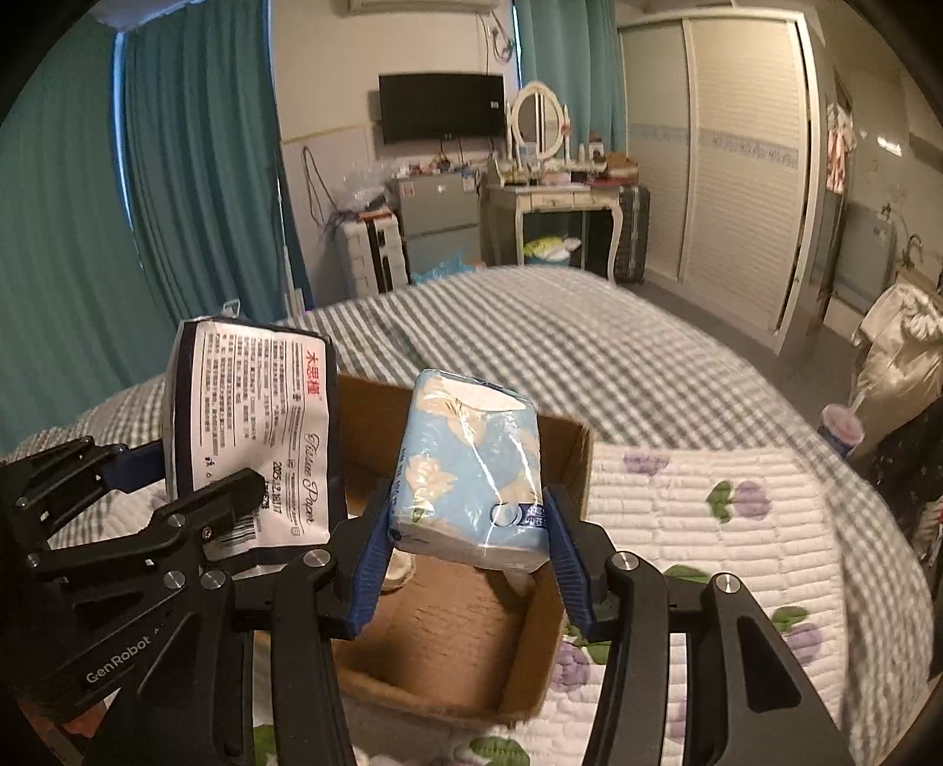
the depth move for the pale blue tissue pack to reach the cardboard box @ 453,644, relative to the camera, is farther
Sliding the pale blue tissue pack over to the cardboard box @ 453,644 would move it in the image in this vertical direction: down.
